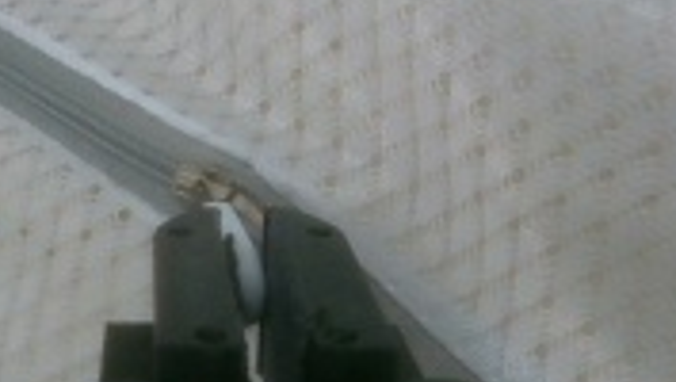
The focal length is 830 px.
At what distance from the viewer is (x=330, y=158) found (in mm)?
155

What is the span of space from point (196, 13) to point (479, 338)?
84mm

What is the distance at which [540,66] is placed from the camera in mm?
153

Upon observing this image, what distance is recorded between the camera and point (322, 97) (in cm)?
15.9

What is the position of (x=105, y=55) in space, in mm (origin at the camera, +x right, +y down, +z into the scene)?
(-49, -29, 169)

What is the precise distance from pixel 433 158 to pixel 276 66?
3.5 centimetres

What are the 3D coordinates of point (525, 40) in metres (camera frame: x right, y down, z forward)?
(0.031, -0.026, 0.154)

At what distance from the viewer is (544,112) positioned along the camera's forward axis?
153 millimetres

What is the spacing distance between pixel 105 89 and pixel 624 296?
0.101 m

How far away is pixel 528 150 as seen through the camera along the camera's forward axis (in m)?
0.153

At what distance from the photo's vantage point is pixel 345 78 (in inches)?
6.25

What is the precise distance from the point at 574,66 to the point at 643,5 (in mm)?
15

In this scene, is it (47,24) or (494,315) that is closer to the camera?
(494,315)

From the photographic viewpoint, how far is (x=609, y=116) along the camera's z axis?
15.0 cm

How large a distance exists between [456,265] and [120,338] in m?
0.069

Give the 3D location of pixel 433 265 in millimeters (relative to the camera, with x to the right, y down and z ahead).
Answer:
(15, 12, 143)

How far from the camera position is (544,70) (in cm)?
15.3

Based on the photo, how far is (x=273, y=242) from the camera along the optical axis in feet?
0.346

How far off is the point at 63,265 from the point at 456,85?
8.1cm
